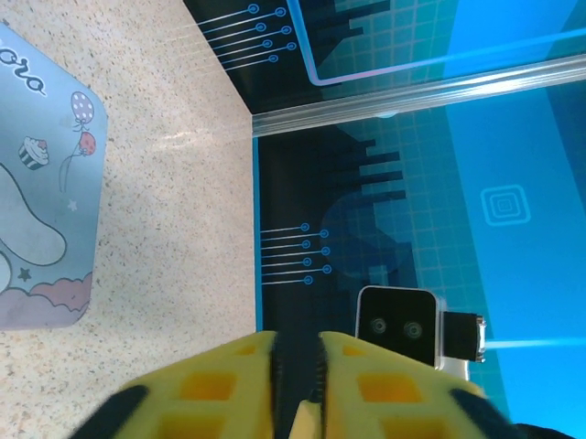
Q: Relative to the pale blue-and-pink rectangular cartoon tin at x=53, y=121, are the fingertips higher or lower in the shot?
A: Lower.
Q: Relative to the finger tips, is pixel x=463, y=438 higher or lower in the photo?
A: Lower.
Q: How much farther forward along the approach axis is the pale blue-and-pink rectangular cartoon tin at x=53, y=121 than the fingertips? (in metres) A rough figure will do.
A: 0.11 meters.
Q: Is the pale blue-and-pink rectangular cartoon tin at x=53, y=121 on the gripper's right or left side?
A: Left.
